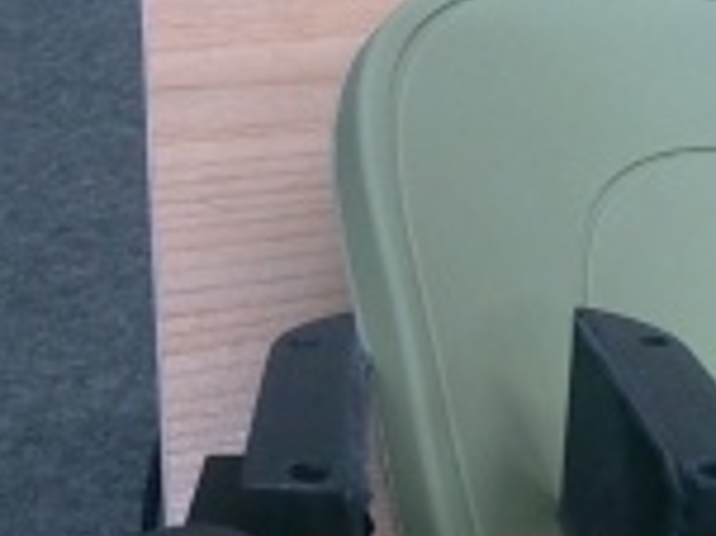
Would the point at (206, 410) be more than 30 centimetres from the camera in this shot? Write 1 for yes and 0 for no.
0
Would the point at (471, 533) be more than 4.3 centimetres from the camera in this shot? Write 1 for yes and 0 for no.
1
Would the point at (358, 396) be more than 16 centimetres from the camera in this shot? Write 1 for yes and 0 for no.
0
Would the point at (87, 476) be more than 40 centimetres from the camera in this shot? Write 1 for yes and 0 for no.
1
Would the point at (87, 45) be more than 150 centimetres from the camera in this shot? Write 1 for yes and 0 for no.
0
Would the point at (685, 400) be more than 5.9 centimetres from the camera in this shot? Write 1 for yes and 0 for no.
1
